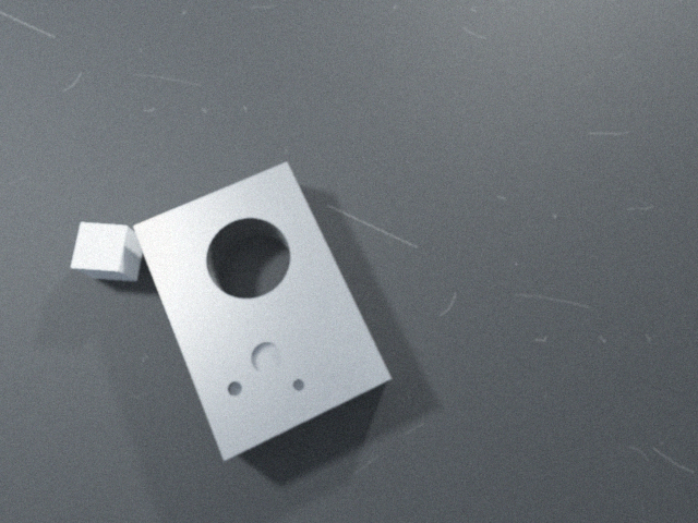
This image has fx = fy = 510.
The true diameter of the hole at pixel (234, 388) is 0.8 centimetres.
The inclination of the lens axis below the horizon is 75 deg.
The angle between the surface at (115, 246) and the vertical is 90 deg.
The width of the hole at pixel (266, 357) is 1.7 centimetres.
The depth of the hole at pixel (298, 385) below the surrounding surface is 0.8 centimetres.
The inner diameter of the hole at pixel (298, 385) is 0.6 centimetres.
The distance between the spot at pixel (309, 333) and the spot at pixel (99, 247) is 13.5 centimetres.
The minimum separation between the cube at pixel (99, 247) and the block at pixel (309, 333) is 0.6 centimetres.
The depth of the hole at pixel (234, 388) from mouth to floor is 0.7 centimetres.
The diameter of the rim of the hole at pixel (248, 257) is 4.9 centimetres.
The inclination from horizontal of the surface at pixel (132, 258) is 90 deg.
